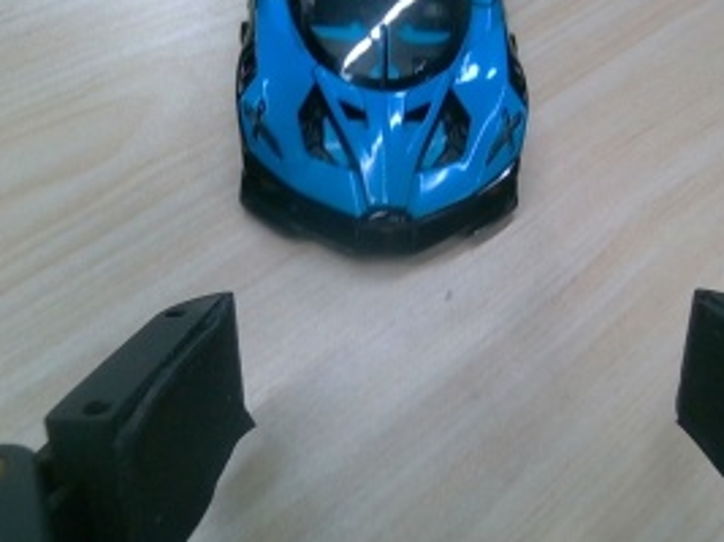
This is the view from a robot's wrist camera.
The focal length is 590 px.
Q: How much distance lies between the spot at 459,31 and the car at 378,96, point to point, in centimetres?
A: 2.9
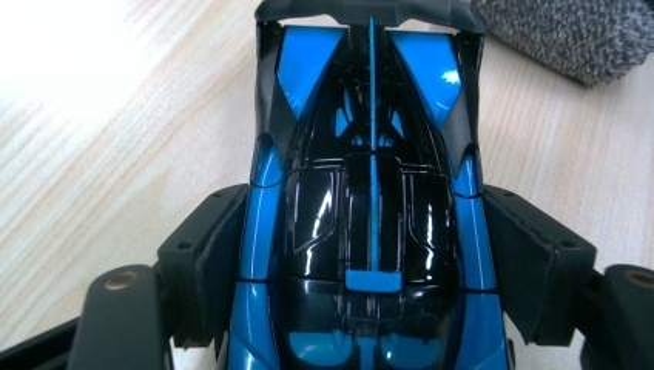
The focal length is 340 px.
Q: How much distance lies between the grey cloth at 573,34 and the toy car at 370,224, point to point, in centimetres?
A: 10.8
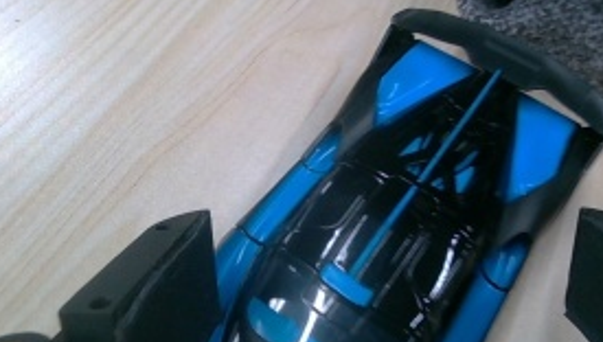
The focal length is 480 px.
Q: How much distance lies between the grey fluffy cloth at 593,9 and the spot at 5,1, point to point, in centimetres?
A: 21.0
